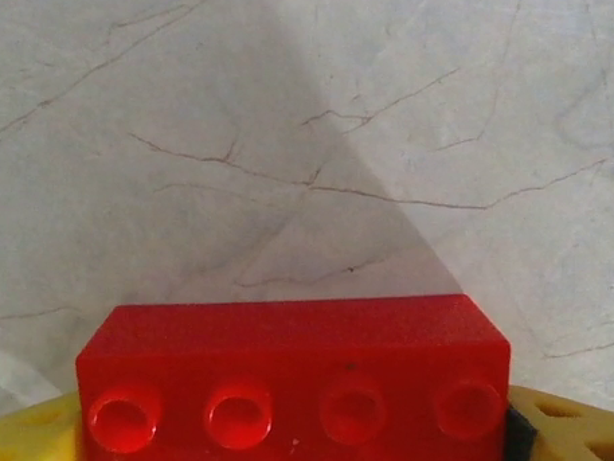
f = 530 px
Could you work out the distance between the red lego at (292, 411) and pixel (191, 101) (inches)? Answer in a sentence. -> The red lego at (292, 411) and pixel (191, 101) are 2.0 inches apart.
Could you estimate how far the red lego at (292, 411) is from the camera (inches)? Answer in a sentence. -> From where the picture was taken, the red lego at (292, 411) is about 3.0 inches away.
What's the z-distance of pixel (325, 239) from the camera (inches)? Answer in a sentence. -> The range from the camera to pixel (325, 239) is 3.6 inches.
